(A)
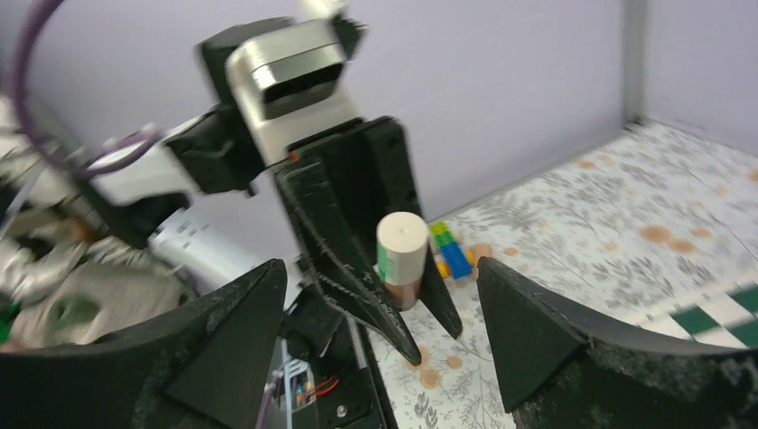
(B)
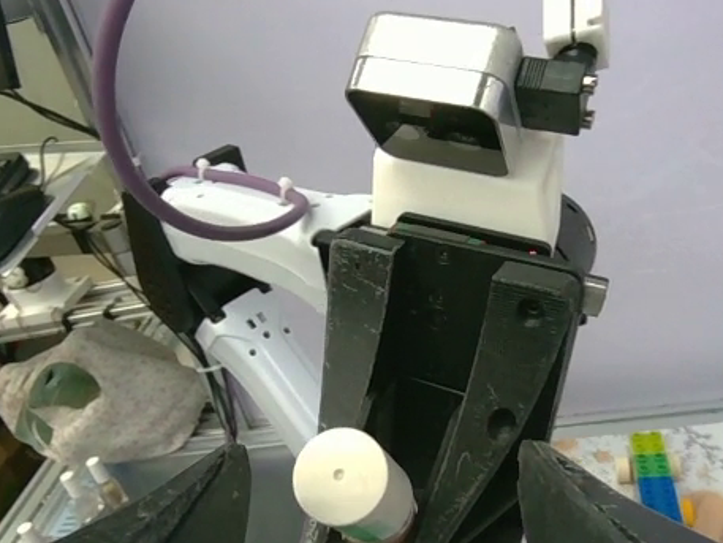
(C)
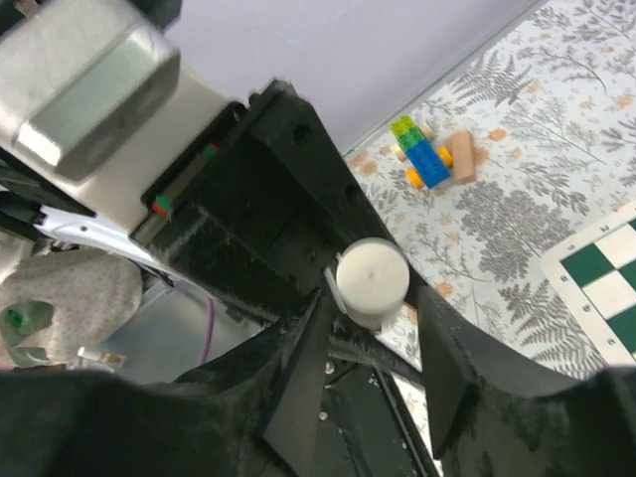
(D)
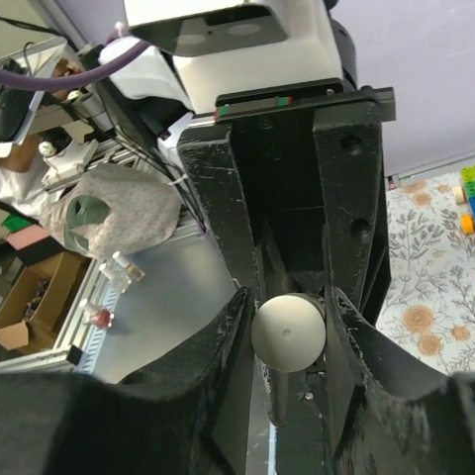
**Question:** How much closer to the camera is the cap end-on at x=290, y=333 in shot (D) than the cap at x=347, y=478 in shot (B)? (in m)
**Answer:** 0.027

